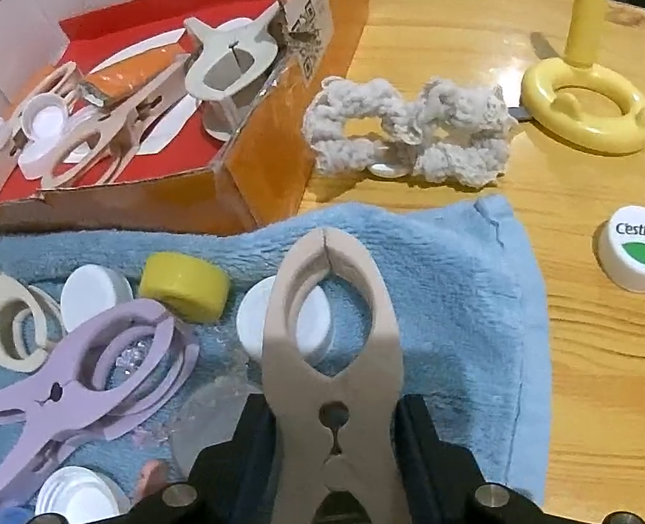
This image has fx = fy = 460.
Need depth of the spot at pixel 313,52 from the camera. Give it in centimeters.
17.7 cm

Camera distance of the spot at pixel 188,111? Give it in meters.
0.224 m

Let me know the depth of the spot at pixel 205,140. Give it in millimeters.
206 mm

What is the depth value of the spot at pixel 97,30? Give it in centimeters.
31.8 cm

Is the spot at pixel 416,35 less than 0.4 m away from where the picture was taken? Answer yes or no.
yes

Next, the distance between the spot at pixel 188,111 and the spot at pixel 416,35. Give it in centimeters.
13.6 cm

